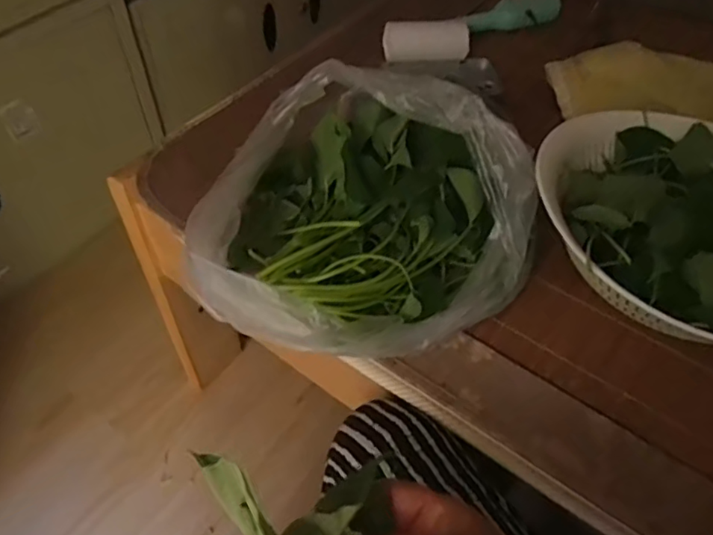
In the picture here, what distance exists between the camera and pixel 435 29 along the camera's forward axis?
2.257 feet

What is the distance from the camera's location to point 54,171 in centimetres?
108.0

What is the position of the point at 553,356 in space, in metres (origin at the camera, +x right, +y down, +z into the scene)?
(0.162, 0.073, 0.474)

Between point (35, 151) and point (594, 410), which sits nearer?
point (594, 410)

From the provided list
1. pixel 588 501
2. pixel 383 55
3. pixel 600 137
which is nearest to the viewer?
pixel 588 501

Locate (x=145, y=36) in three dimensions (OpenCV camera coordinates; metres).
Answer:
(-0.379, -0.417, 1.052)

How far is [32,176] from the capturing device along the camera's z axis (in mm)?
1050

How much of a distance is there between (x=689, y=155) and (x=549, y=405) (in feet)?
0.839

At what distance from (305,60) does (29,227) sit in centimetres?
70.0

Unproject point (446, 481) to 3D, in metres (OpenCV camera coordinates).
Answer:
(0.067, 0.159, 0.431)

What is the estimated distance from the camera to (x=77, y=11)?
0.945 m

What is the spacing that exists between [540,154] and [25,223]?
37.83 inches

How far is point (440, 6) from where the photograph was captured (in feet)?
2.821

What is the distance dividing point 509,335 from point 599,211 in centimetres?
12.2

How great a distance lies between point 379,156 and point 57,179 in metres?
0.794

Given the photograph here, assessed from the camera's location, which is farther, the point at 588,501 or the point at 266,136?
the point at 266,136

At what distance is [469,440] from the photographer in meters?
0.468

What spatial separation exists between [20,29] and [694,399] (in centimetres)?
102.5

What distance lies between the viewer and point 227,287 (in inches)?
17.31

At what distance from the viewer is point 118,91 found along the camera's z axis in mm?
1073

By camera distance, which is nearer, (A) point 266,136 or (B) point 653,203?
(B) point 653,203

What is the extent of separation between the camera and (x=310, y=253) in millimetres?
485

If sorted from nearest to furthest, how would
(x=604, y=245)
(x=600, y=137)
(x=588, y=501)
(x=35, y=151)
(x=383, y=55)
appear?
(x=588, y=501)
(x=604, y=245)
(x=600, y=137)
(x=383, y=55)
(x=35, y=151)
